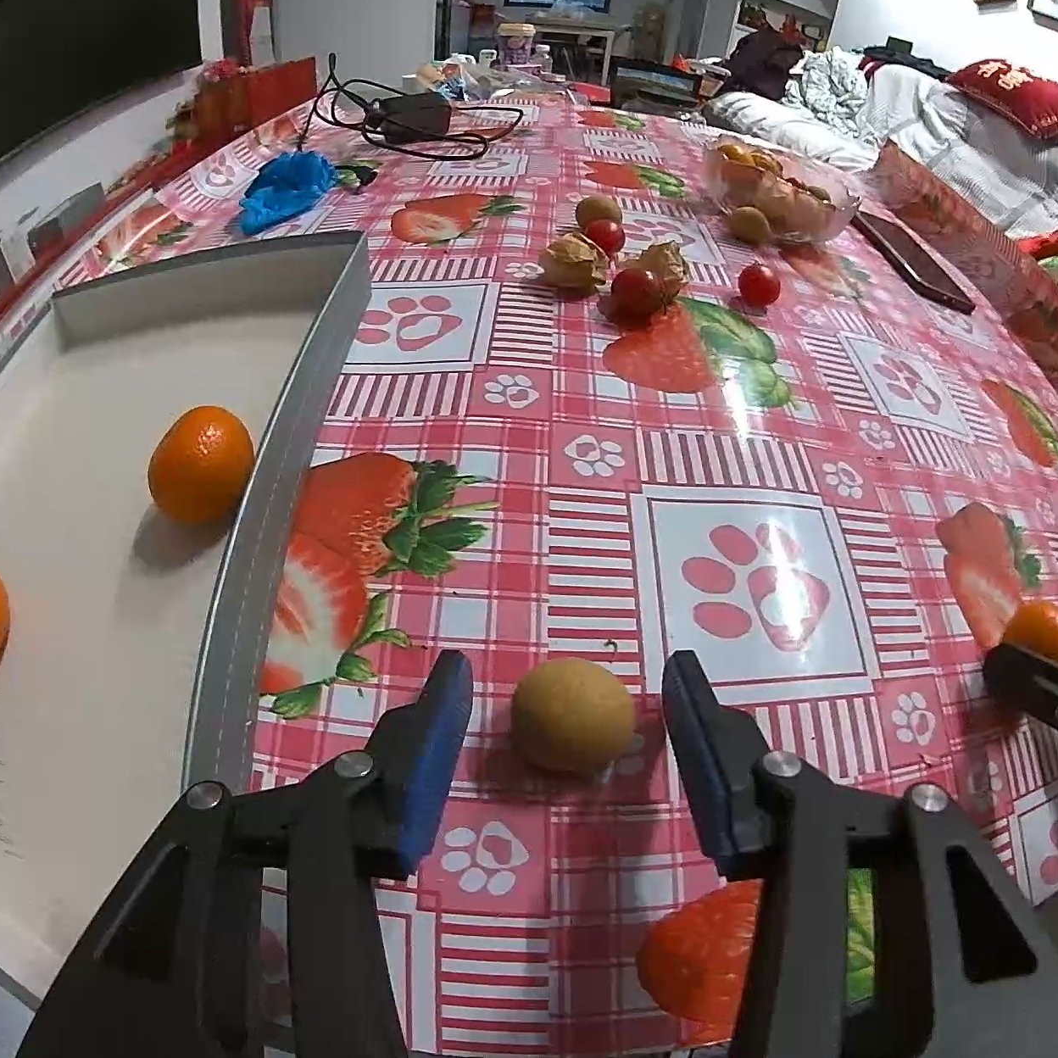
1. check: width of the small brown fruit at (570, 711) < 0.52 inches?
no
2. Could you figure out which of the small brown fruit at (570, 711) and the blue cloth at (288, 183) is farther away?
Farther: the blue cloth
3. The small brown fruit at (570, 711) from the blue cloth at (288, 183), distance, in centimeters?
The distance is about 40.4 centimeters.
